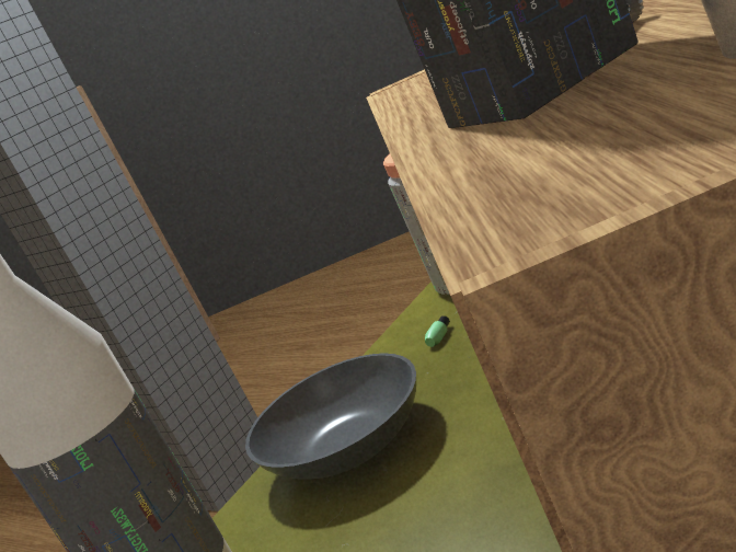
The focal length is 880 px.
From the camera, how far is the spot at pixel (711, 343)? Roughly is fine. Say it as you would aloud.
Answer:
two hundred sixty-six millimetres
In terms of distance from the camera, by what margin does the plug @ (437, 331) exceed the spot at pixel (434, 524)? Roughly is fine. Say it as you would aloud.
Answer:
two hundred fourteen millimetres
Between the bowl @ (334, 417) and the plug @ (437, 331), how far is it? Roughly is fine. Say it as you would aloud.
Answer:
one hundred eighteen millimetres
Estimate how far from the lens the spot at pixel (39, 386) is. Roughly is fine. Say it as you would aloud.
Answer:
four hundred fifty-one millimetres
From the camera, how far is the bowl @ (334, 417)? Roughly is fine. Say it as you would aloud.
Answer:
six hundred ninety-two millimetres
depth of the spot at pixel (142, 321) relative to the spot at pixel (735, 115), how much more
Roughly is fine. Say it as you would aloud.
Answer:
one thousand six hundred eighty-two millimetres
